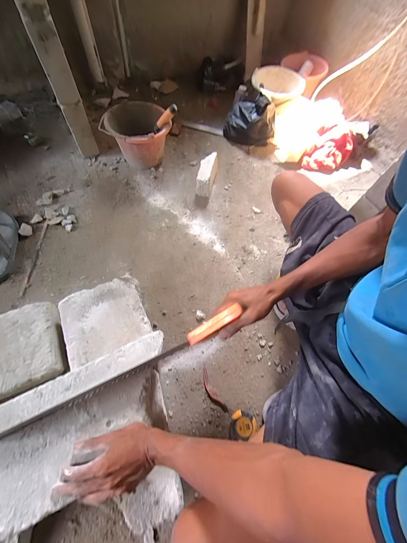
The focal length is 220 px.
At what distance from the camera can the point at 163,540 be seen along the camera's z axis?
17.82 inches

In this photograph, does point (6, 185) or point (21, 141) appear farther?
point (21, 141)

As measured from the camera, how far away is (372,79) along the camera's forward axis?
1090 mm

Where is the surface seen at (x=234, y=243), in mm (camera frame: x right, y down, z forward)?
(115, -107, 811)

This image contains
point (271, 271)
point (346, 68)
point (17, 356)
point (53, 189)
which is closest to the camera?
point (17, 356)

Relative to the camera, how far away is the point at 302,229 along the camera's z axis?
53.2cm

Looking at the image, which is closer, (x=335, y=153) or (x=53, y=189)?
(x=53, y=189)

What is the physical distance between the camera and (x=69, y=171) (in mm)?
934

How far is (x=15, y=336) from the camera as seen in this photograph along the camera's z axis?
0.538 metres

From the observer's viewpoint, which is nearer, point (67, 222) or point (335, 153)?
point (67, 222)

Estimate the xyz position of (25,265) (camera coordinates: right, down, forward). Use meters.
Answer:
(-0.587, -0.020, 0.714)

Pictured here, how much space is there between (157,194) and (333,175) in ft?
2.758

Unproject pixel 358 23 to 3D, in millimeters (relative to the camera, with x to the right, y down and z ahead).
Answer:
(756, -1212, 1058)

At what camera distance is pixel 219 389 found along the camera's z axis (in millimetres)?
580

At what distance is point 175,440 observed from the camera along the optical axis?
0.332 m

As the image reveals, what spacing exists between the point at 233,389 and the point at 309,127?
3.889ft

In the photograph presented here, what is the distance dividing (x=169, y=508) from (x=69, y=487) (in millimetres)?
196

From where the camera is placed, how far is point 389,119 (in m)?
1.072

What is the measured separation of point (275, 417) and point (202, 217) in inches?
26.66

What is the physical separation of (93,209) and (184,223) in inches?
14.11

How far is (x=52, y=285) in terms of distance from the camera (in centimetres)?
69.0

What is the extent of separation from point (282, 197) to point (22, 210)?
93.7 cm

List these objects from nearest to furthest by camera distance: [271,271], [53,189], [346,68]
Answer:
1. [271,271]
2. [53,189]
3. [346,68]
